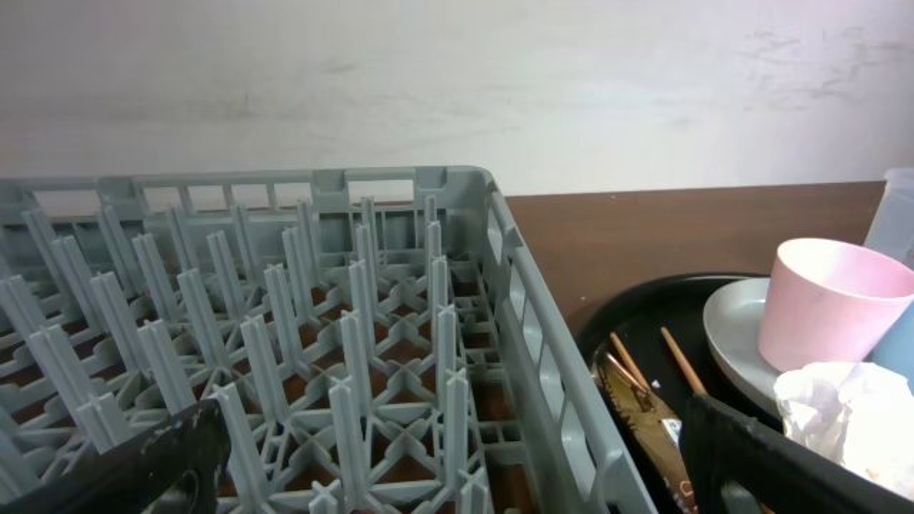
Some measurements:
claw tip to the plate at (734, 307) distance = 37.3 centimeters
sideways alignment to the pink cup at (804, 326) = right 22.9 centimeters
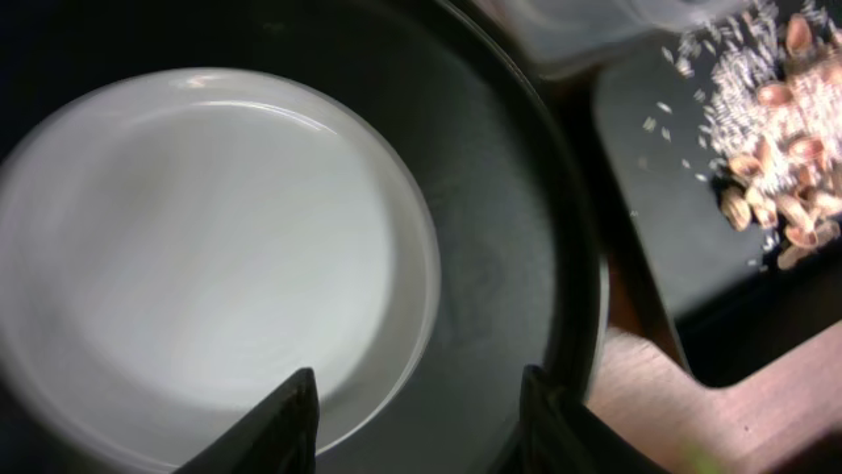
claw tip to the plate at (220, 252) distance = 14.8 centimeters
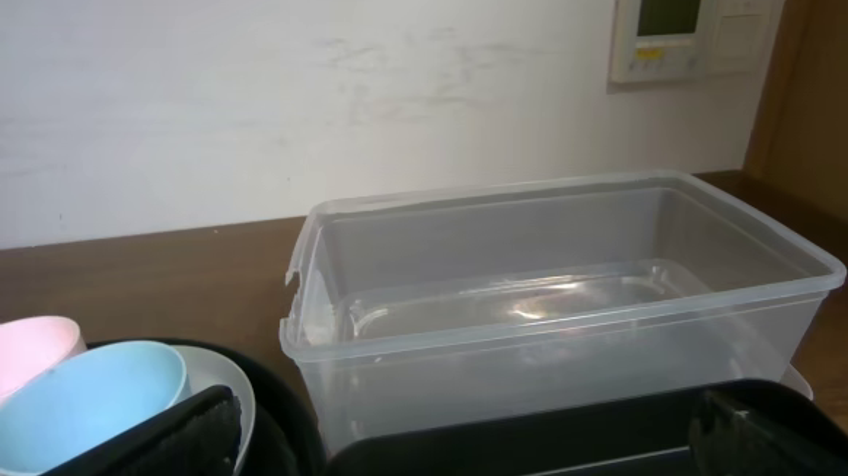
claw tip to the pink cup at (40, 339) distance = 29.2 centimeters
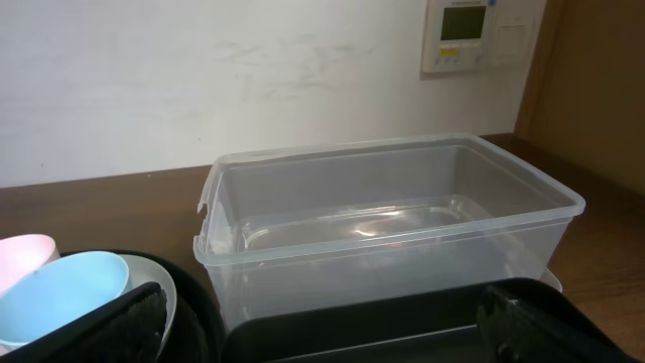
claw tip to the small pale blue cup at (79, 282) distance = 23.7 centimeters
